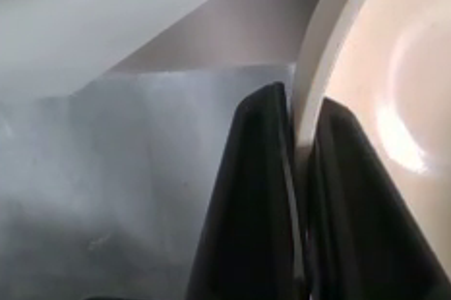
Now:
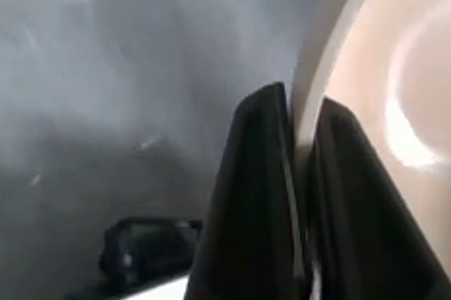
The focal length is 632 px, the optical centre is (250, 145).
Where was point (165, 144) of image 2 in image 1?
[126, 232]
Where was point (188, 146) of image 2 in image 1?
[148, 234]
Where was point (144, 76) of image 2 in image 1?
[110, 167]
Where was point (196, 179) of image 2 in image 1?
[155, 266]
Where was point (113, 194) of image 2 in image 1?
[72, 279]
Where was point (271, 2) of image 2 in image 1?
[231, 106]
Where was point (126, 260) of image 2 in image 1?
out of view
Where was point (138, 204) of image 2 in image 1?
[96, 289]
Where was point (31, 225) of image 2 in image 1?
out of view
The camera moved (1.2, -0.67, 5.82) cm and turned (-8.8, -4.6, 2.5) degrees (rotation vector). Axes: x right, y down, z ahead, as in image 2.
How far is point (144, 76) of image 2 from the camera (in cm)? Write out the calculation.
In image 1: (110, 167)
Lens distortion: small
With the camera's turn undone = (110, 167) rotated by (8.8, 4.6, -2.5) degrees = (161, 75)
Shift in x = 161 - 144 = 17 px
Pixels from centre = 161 - 250 = -89 px
Depth = (focal length * move right - pixels from centre * move ahead) / shift = (632 * 1.2 - (-89) * 5.82) / 17 = (758.4 - (-517.98)) / 17 = 1276.38 / 17 = 75.1 cm
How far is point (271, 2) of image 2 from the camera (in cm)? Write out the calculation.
In image 1: (231, 106)
Lens distortion: small
With the camera's turn undone = (231, 106) rotated by (8.8, 4.6, -2.5) degrees = (278, 7)
Shift in x = 278 - 271 = 7 px, too small to triangulate
Depth by eye: about 82.2 cm
